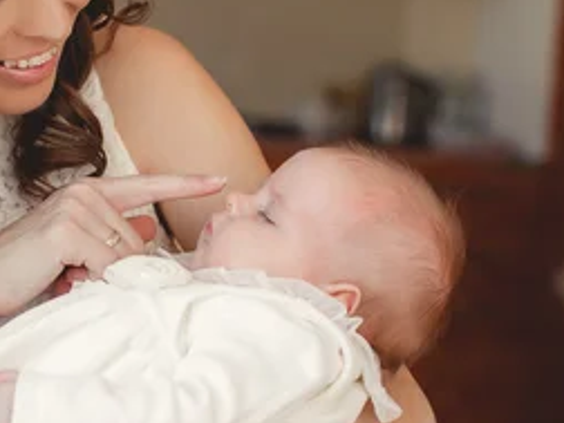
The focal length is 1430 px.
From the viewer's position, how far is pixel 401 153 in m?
3.31

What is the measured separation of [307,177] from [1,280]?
0.73 feet

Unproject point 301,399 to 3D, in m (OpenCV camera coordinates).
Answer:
(0.01, 0.11, 0.85)

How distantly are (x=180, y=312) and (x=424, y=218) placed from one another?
0.22 meters

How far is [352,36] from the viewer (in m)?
3.89

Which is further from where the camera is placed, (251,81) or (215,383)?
(251,81)

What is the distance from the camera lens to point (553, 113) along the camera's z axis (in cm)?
354

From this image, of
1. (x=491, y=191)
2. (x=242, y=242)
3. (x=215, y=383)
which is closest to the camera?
(x=215, y=383)

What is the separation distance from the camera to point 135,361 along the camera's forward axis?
85cm

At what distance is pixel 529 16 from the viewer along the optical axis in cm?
367

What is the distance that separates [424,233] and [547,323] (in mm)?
2613

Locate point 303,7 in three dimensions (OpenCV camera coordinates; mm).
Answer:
(57, -544, 3830)

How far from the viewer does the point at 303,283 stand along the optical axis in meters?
0.93

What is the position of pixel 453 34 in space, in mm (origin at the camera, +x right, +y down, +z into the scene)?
(467, -483, 3917)

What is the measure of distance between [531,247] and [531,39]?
549 millimetres

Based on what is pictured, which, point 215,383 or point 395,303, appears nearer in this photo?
point 215,383

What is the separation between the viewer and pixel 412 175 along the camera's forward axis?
1052 mm

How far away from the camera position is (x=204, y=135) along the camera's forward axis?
1.17 meters

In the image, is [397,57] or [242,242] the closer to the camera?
[242,242]

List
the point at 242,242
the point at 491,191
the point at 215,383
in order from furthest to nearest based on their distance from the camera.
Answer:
the point at 491,191 > the point at 242,242 > the point at 215,383

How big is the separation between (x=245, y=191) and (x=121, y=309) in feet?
0.99

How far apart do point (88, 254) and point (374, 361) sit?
20 cm

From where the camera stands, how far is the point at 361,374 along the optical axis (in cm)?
91
